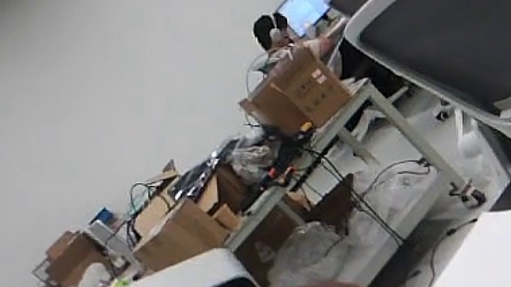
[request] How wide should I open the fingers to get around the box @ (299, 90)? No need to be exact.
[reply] ~0.3 m
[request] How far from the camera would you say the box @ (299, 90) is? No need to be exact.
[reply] ~2.2 m
